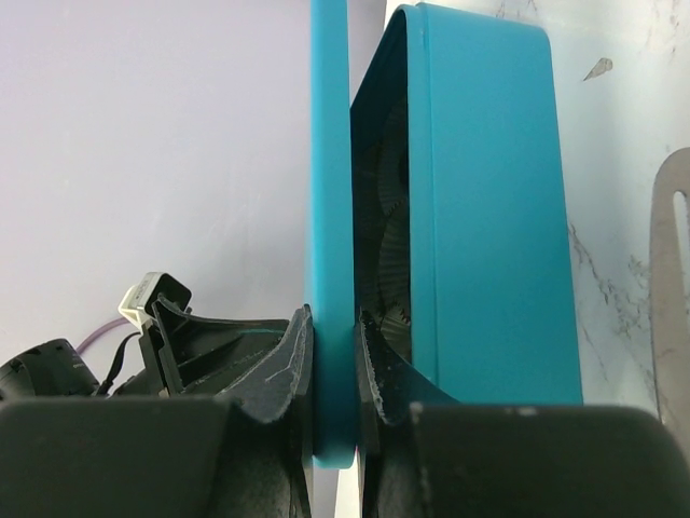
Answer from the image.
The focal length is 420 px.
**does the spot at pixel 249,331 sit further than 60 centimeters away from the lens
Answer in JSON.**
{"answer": false}

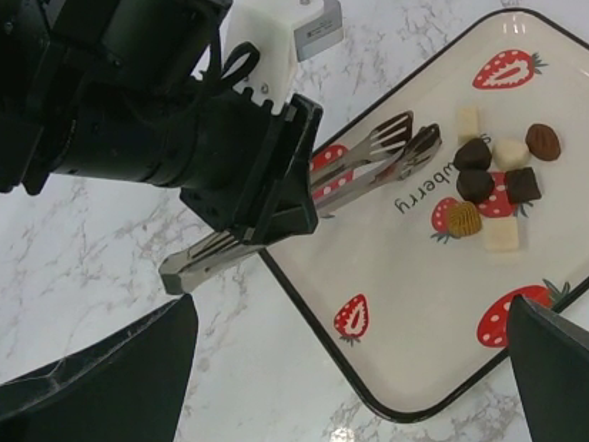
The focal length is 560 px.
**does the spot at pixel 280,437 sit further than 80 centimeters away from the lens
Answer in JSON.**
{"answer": false}

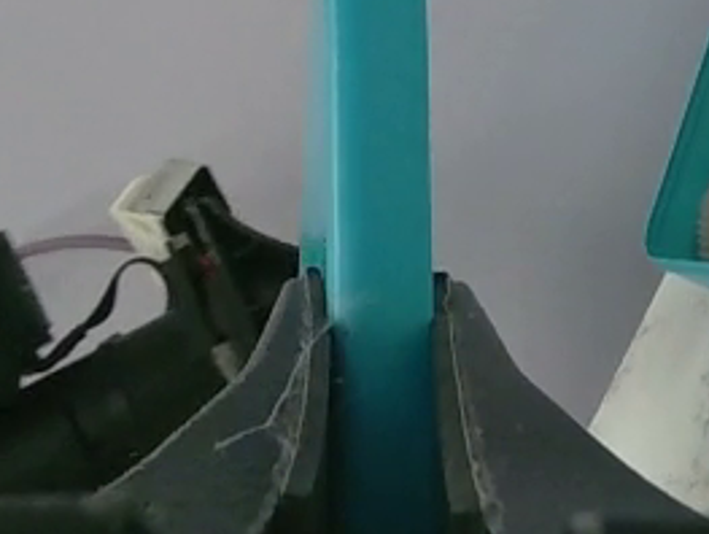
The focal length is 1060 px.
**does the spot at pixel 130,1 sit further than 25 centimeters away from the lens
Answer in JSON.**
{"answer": true}

